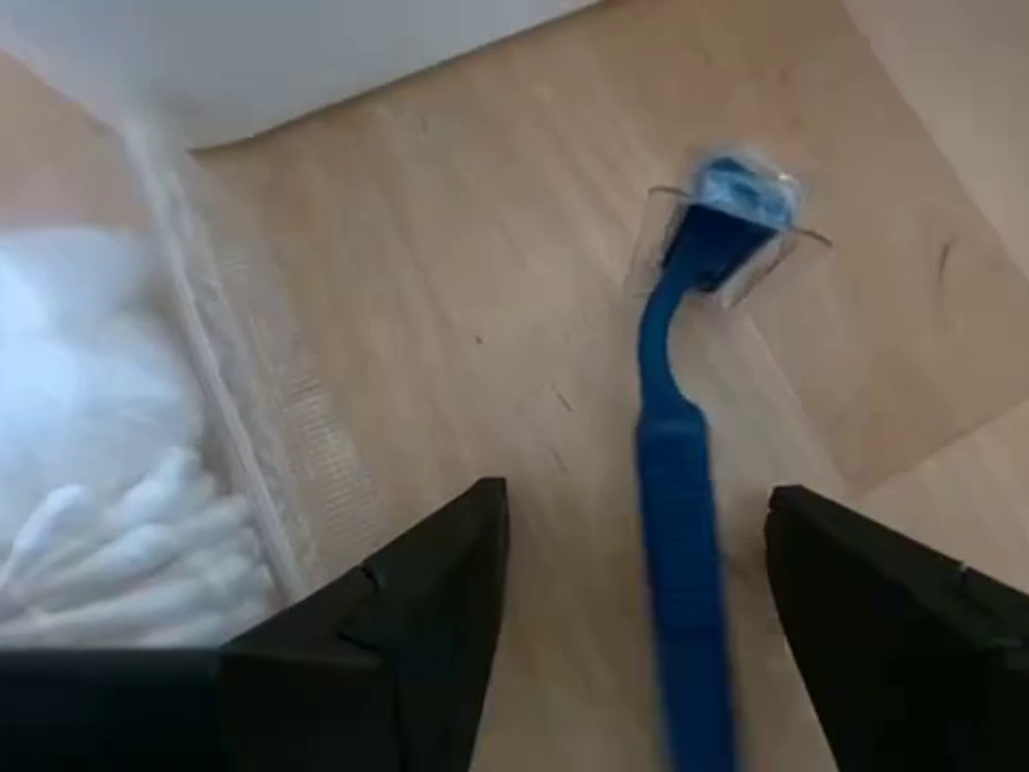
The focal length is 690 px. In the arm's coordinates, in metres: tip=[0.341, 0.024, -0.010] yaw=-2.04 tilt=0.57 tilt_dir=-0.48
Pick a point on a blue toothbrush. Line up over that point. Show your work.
Blue toothbrush: at (759, 202)
Going straight down, the gripper lands at: (632, 505)
Gap right in the image ≈ 0.021 m
Gap up in the image ≈ 0.047 m
Image right, in the arm's axes = (cos(yaw), sin(yaw)) = (cos(-2.04), sin(-2.04)) = (-0.452, -0.892)
Image up, in the arm's axes = (-sin(yaw), cos(yaw)) = (0.892, -0.452)
Move = gap right · image right + gap up · image up = 0.021 · (-0.452, -0.892) + 0.047 · (0.892, -0.452) = (0.032, -0.040) m
Target = tip + move = (0.341, 0.024) + (0.032, -0.040) = (0.373, -0.016) m
Length of the move = √(0.032² + (-0.040)²) = 0.051 m
Already lined up (within 0.02 m)? 0.051 ≥ 0.02, so no
